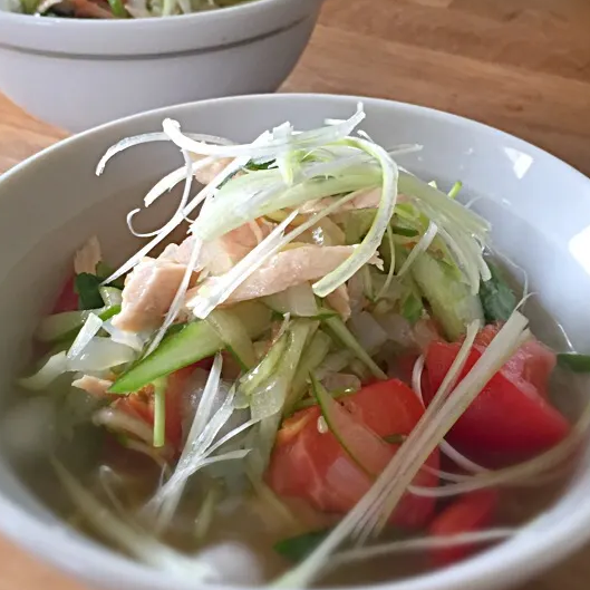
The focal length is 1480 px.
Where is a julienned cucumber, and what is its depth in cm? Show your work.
Pixel: (187, 348)
Edges: (109, 388), (268, 309)
Size in pixels = √((268 − 109)² + (388 − 309)²) = 178 px
Physical size ≈ 4.6 cm
Depth = focal length × physical size / size in pixels = 1480 × 4.6 / 178 = 38.2 cm
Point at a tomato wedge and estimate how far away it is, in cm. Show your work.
Pixel: (351, 453)
Edges: (269, 468), (436, 453)
Size in pixels = √((436 − 269)² + (468 − 453)²) = 168 px
Physical size ≈ 4.3 cm
Depth = focal length × physical size / size in pixels = 1480 × 4.3 / 168 = 37.9 cm
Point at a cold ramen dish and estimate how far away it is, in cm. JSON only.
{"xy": [303, 370], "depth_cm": 38.6}
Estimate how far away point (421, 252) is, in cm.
41.1
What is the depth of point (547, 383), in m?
0.40
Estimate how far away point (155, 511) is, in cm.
37.3
